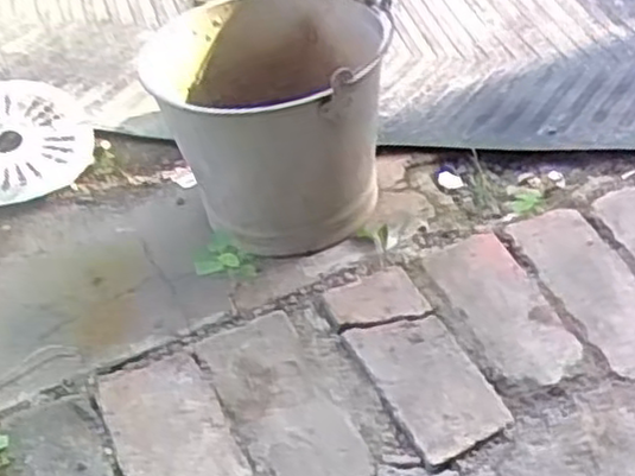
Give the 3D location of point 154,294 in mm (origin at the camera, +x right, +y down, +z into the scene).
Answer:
(-198, 70, 1069)

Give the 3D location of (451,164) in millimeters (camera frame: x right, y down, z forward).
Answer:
(192, -105, 1236)

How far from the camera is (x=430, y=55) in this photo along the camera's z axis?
4.690ft

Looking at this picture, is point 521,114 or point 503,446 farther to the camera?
point 521,114

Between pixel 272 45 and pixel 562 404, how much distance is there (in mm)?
605

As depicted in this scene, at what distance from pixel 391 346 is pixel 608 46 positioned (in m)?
0.726

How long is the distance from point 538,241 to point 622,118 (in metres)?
0.327

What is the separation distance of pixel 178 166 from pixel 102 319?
293 mm

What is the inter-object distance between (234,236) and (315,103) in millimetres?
226

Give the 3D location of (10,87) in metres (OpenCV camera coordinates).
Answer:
(-0.466, -0.229, 1.341)

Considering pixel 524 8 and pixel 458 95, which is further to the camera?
pixel 524 8

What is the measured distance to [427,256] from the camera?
105.1cm

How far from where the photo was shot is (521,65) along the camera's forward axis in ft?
4.565

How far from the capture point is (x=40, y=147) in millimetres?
1267

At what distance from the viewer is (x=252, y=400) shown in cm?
91.2

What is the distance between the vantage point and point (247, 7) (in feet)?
3.797

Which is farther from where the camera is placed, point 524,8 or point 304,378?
point 524,8

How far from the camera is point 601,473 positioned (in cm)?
85.7

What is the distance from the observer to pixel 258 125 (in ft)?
3.108

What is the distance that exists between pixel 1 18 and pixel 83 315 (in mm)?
708

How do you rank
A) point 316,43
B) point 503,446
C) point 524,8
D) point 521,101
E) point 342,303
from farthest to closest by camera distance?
point 524,8 → point 521,101 → point 316,43 → point 342,303 → point 503,446

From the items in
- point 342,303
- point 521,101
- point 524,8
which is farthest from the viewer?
point 524,8

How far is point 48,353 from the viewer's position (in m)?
0.951
